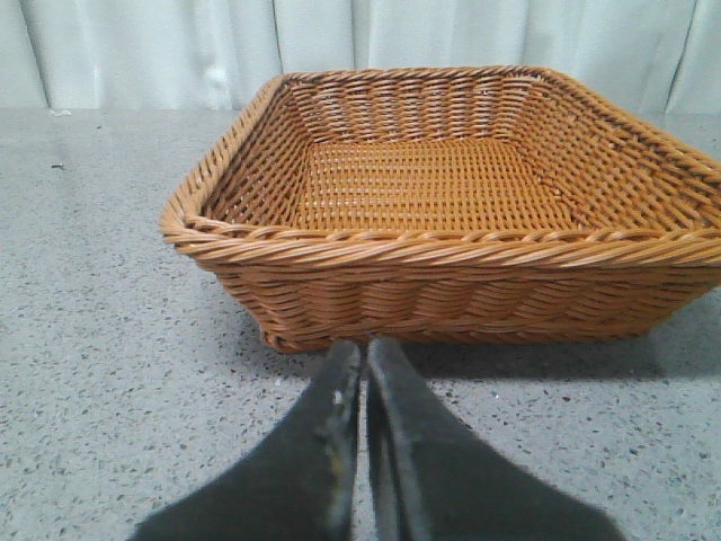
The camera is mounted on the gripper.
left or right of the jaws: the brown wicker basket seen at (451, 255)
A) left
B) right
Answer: B)
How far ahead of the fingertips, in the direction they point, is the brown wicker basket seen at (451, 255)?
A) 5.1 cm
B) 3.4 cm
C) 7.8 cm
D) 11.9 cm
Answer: C)
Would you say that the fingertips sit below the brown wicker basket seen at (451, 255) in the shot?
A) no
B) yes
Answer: B)
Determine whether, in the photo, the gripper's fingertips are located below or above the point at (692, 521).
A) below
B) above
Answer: B)
